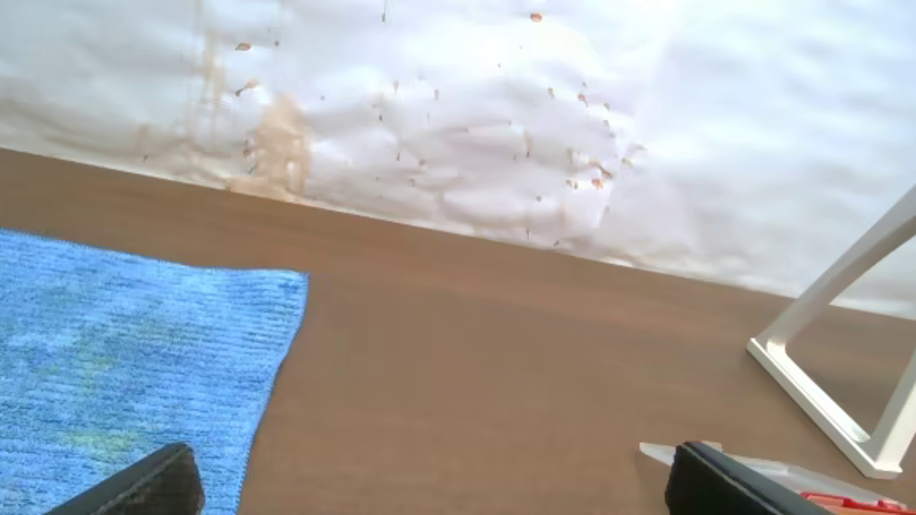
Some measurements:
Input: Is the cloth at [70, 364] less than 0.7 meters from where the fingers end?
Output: Yes
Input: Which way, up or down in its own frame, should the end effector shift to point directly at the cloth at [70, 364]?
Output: Down
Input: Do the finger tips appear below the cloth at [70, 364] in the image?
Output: Yes
